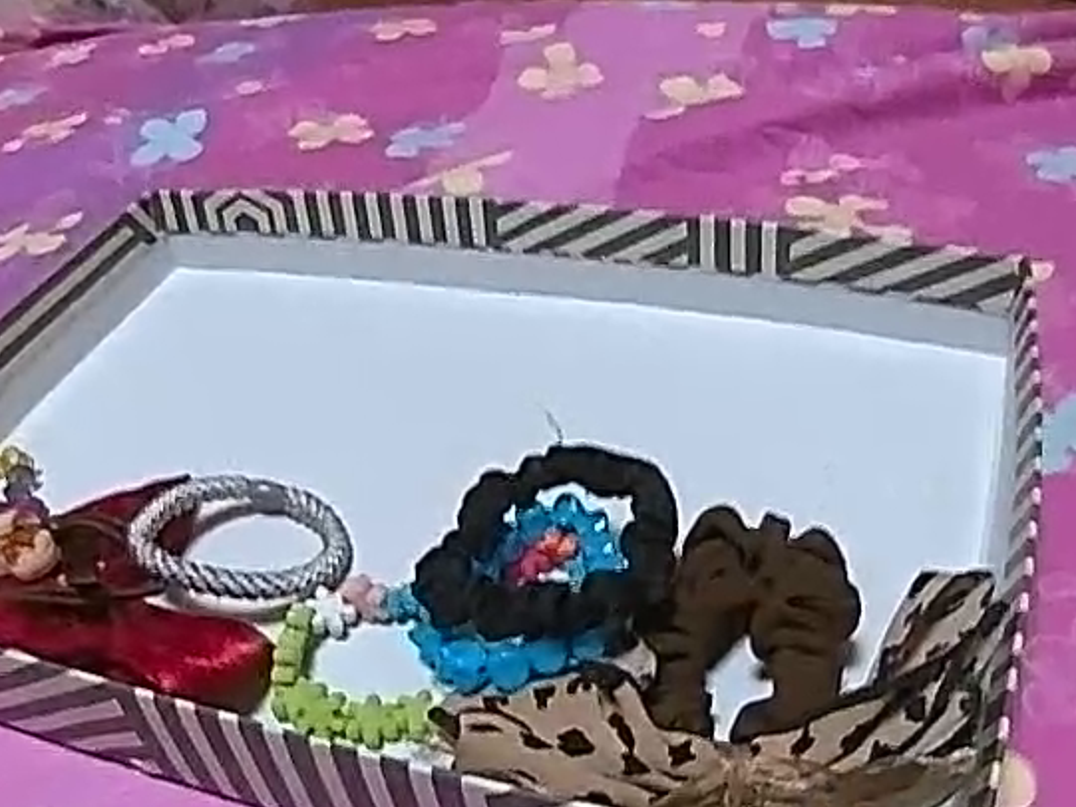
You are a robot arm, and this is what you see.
**If a laser dot intended for the black scrunchie seen at <450, 585> fell on the brown scrunchie seen at <760, 585>, would the dot be off to the right or left of where it should be?**
Right.

**Which way would a fan aimed from the brown scrunchie seen at <760, 585> at the black scrunchie seen at <450, 585> push the air, left or right as seen by the camera?**
Left.

